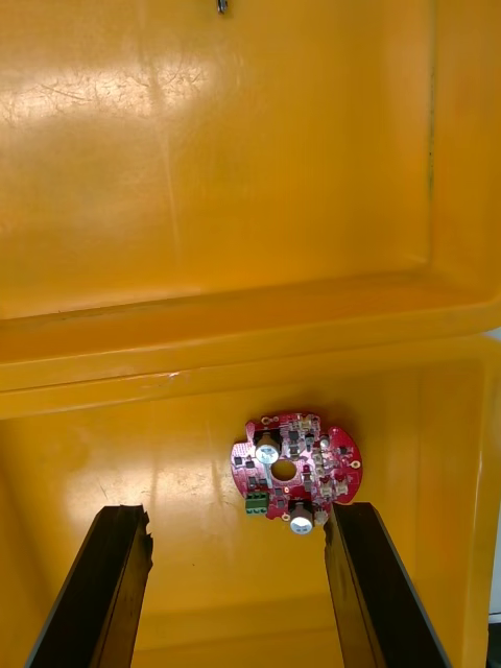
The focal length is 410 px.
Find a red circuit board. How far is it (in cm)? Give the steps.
Position in the image: (324, 467)
Edge pixels: (232, 472), (360, 456)
Apparent size = √((360 - 232)² + (472 - 456)²) = 129 px
Physical size ≈ 9.0 cm
Depth = focal length × physical size / apparent size = 410 × 9.0 / 129 = 28.6 cm
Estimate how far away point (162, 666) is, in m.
0.34
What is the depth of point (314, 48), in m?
0.21
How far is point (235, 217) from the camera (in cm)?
24.1
